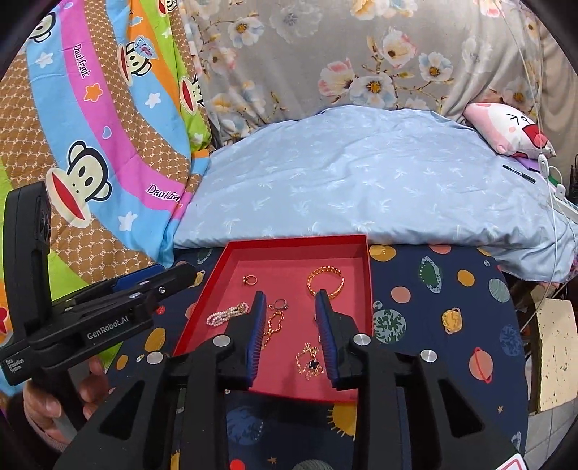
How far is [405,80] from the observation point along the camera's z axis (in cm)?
70.4

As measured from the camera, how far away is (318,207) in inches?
17.24

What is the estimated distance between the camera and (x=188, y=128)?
79.2 cm

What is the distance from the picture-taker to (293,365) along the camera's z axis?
0.25m

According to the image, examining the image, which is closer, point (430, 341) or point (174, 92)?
point (430, 341)

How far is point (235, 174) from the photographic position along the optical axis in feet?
2.19

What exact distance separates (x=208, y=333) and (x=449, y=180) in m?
0.60

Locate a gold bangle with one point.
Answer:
(325, 282)

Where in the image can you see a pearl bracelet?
(227,313)

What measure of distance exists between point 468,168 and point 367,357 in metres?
0.67

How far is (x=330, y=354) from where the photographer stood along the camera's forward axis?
0.08 m

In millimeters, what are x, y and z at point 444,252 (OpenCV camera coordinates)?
(272, 15, 326)

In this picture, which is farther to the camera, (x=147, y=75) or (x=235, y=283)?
(x=147, y=75)

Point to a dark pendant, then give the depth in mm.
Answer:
(310, 363), 249 mm

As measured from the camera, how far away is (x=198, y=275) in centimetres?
42.1

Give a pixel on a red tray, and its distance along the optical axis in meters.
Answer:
(299, 241), 0.366 meters

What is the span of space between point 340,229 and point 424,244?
159 mm

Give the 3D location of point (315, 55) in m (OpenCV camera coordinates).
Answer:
(0.109, -0.820, 0.715)

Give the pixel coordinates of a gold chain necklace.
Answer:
(271,325)

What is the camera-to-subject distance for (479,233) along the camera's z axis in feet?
0.99

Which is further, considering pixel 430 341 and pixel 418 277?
pixel 418 277

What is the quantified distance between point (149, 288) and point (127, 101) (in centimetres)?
76.2
